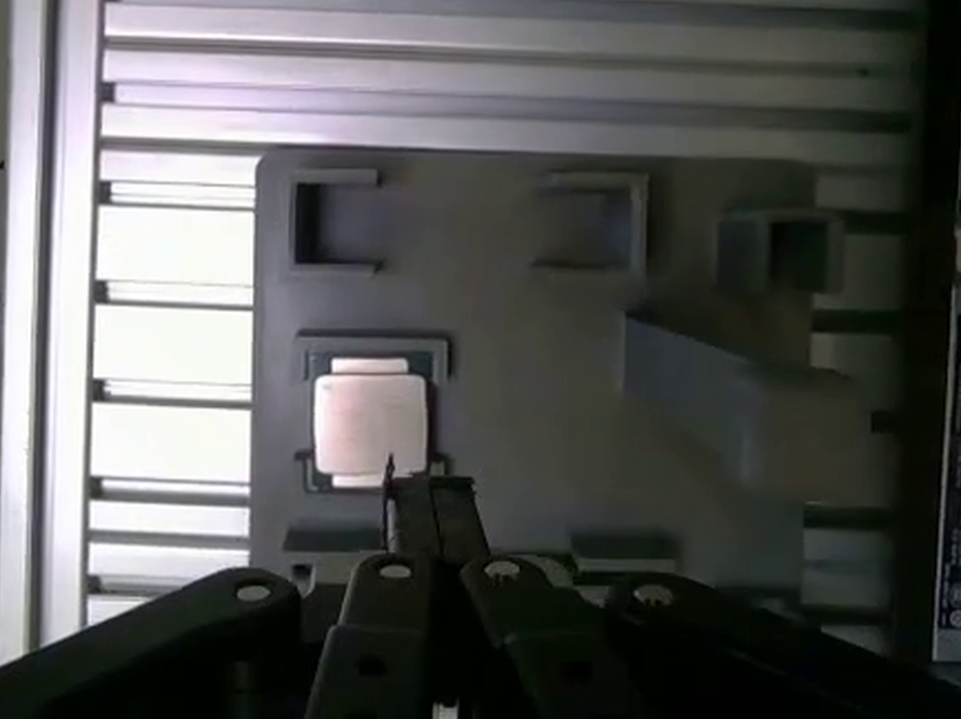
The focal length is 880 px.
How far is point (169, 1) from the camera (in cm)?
34.7
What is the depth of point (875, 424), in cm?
34.5
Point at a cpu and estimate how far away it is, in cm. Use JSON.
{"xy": [373, 424], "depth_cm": 32.7}
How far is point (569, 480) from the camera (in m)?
0.34
